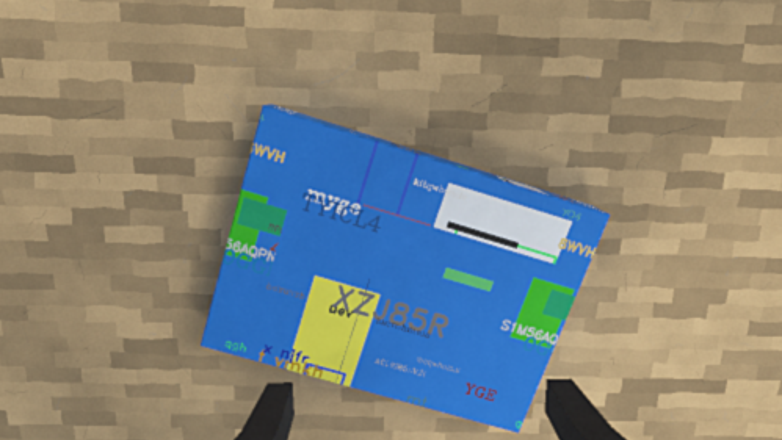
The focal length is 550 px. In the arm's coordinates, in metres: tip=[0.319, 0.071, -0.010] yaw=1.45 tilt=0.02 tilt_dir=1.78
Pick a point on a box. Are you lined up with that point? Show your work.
Box: at (397, 270)
Where the gripper would land: (401, 291)
Gap right in the picture ≈ -0.002 m
Gap up in the picture ≈ 0.011 m
Picture right, in the arm's axes = (cos(yaw), sin(yaw)) = (cos(1.45), sin(1.45)) = (0.121, 0.993)
Picture up, in the arm's axes = (-sin(yaw), cos(yaw)) = (-0.993, 0.121)
Move = gap right × picture right + gap up × picture up = -0.002 × (0.121, 0.993) + 0.011 × (-0.993, 0.121) = (-0.011, -0.001) m
New position = tip + move = (0.319, 0.071) + (-0.011, -0.001) = (0.308, 0.070) m
Distance to move = √((-0.011)² + (-0.001)²) = 0.011 m
Lined up (within 0.02 m)? 0.011 < 0.02, so yes
